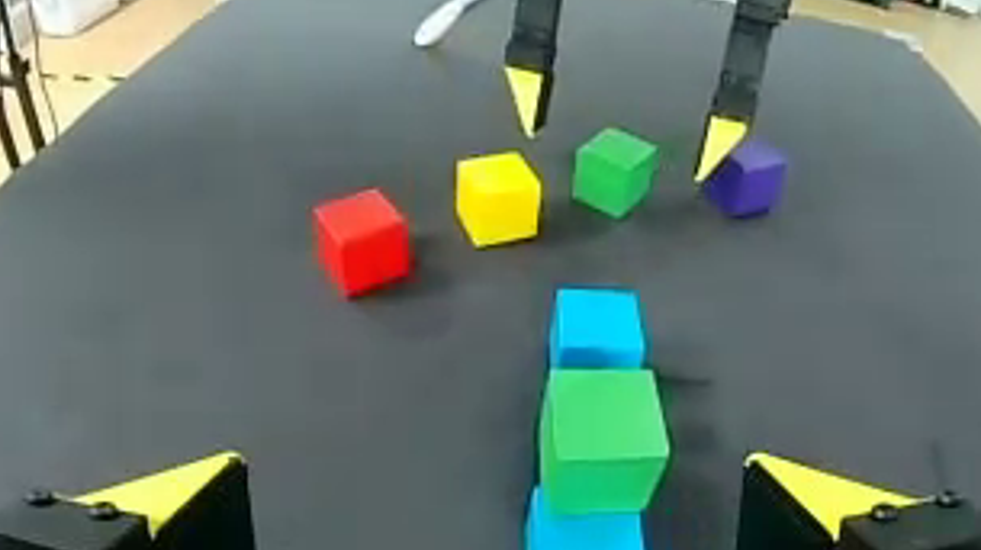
- the yellow cube at (x=493, y=184) width: 3.7 cm
- the green cube at (x=603, y=413) breadth: 3.2 cm
- the green cube at (x=603, y=413) vs the red cube at (x=365, y=249) nearer: the green cube
- the yellow cube at (x=493, y=184) observed depth: 30.7 cm
- the purple cube at (x=744, y=188) vs the blue cube at (x=596, y=332) closest: the blue cube
